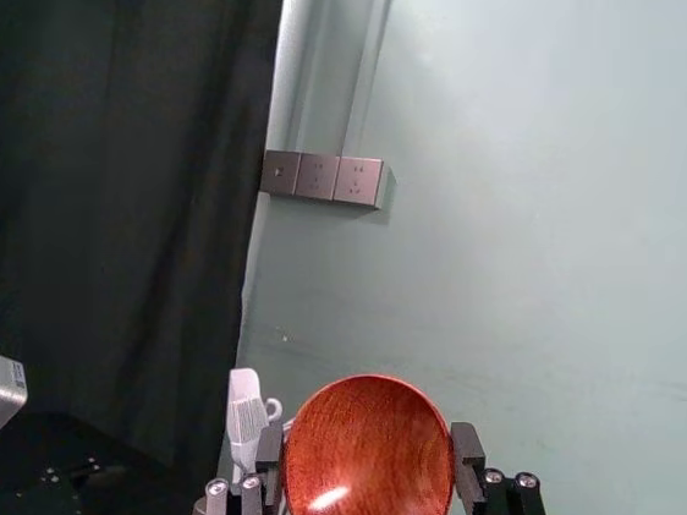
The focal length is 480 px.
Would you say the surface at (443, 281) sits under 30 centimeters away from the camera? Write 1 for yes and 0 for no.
0
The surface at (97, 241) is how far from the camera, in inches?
~32 inches
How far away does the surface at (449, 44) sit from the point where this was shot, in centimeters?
~88 centimeters
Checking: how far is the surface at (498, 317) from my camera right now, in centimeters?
~82 centimeters
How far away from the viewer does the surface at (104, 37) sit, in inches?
~30 inches
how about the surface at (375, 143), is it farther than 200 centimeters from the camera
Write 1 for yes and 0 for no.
0
